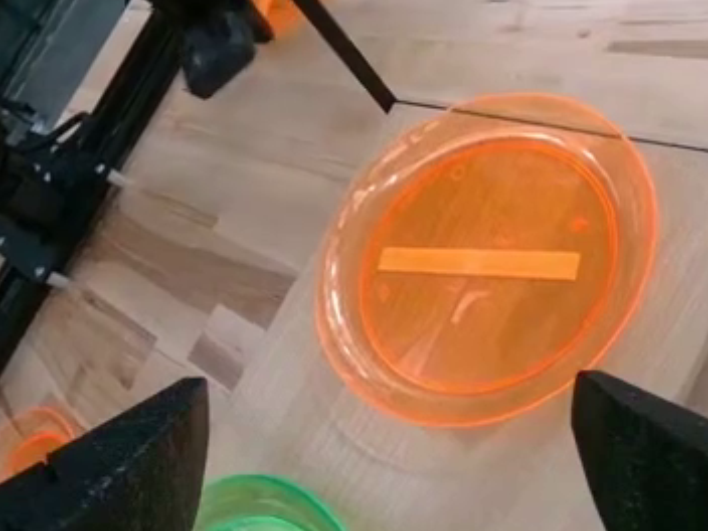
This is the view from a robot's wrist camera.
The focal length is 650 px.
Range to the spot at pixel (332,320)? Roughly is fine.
0.33 m

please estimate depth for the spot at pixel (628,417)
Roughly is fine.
0.09 m

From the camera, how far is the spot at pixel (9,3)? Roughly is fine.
3.39 m

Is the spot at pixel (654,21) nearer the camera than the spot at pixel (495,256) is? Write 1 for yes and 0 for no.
0

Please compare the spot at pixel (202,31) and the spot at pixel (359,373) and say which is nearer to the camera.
the spot at pixel (359,373)

